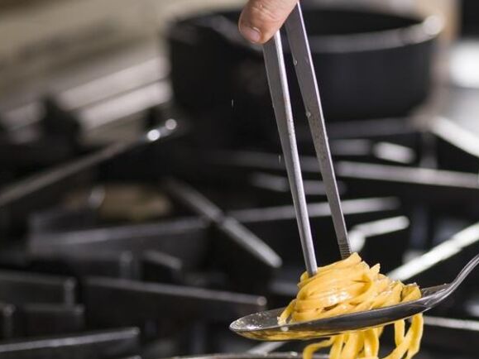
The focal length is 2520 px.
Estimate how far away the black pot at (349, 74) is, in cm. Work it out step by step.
Edge pixels: (170, 83), (435, 53)
Actual size ≈ 20.8 cm
Size in the image = √((435 - 170)² + (83 - 53)²) = 267 px
Distance from the camera = focal length · actual size / size in the image = 2520 · 20.8 / 267 = 196.3 cm
